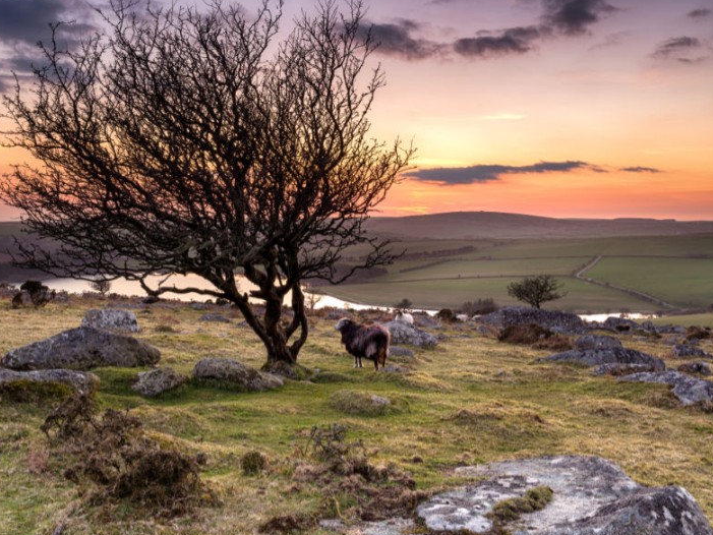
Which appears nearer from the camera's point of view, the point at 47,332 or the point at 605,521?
the point at 605,521

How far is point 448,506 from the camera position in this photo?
24.3 ft

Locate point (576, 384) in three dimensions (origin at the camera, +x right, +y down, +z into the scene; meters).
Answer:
(8.24, 4.41, 21.50)

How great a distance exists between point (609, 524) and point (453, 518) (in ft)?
5.84

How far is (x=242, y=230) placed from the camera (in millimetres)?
16539

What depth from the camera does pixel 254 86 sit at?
56.1 feet

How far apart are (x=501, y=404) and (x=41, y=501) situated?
11980 millimetres

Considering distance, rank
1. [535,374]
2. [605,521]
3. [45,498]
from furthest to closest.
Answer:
[535,374] → [45,498] → [605,521]

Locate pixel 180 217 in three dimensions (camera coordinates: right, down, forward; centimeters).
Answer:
(-527, -150, 1739)

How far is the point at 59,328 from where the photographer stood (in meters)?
27.1

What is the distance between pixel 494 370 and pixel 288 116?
44.6 ft

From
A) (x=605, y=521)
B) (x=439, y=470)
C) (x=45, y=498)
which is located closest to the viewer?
(x=605, y=521)

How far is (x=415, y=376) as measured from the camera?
20314 mm

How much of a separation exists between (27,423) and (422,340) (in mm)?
21814

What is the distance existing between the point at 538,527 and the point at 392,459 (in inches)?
159

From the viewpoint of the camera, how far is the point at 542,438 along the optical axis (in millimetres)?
13170

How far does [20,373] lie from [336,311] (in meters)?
38.3

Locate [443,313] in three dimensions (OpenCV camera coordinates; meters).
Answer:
(7.50, 3.98, 49.40)

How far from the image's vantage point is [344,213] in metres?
19.0

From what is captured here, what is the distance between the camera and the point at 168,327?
2996 centimetres

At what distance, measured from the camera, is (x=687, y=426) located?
15785 millimetres

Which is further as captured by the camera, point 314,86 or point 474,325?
point 474,325

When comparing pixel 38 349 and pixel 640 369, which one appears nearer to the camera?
pixel 38 349
